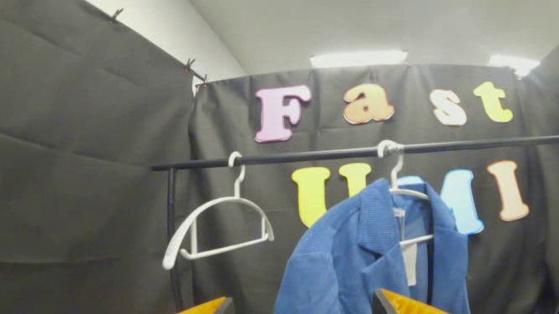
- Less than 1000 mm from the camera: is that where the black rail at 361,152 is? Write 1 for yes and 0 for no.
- 1
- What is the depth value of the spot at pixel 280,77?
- 1394 mm
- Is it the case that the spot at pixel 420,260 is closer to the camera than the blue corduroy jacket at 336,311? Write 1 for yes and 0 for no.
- 0
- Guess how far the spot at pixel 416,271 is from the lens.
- 408 mm
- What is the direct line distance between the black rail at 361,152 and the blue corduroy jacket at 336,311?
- 310 mm
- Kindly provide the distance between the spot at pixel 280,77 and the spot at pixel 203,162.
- 1000 mm
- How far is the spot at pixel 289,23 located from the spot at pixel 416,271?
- 2623 mm
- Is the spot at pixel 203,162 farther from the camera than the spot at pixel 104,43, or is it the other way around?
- The spot at pixel 104,43
